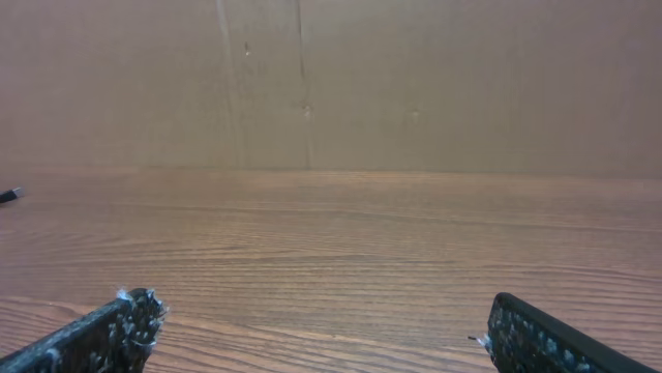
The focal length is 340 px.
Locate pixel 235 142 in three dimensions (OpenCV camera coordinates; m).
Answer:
(-0.183, -0.084, 0.664)

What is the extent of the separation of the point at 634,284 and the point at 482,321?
17.1 cm

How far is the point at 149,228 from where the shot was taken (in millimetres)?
490

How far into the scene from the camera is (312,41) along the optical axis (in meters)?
0.560

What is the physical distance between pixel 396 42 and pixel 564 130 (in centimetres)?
30.9

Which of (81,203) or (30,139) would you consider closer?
(81,203)

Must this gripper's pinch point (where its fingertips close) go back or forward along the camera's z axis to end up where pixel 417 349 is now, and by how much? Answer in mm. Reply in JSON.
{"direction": "forward", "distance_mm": 190}

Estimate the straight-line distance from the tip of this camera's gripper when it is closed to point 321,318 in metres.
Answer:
0.245

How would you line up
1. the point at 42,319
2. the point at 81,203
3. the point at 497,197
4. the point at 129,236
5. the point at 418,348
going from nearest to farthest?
1. the point at 418,348
2. the point at 42,319
3. the point at 129,236
4. the point at 497,197
5. the point at 81,203

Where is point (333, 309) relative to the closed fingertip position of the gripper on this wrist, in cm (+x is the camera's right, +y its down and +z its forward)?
(0.6, 8.8, 23.6)

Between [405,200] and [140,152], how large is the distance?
1.856 ft

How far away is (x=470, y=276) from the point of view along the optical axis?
362 millimetres

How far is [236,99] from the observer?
627 mm

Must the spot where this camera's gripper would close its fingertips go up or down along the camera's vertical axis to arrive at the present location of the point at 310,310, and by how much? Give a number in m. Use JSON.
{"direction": "down", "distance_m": 0.089}

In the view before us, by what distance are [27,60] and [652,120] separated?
1132mm

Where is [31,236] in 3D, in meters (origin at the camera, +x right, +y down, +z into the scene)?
(-0.437, 0.076, 0.490)

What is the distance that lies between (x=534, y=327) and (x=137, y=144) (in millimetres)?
788

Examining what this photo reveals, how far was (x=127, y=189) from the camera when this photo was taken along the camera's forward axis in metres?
0.623

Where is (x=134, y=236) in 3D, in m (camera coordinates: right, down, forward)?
(-0.273, 0.073, 0.472)

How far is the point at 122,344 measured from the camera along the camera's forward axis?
77 mm

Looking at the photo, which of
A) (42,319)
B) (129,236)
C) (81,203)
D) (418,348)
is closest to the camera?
(418,348)

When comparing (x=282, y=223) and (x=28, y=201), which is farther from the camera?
(x=28, y=201)

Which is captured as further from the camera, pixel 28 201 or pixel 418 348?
pixel 28 201

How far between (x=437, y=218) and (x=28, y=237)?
0.593 meters

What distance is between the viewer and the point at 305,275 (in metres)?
0.380

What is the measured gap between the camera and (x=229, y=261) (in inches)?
16.15

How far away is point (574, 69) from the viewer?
50.7 centimetres
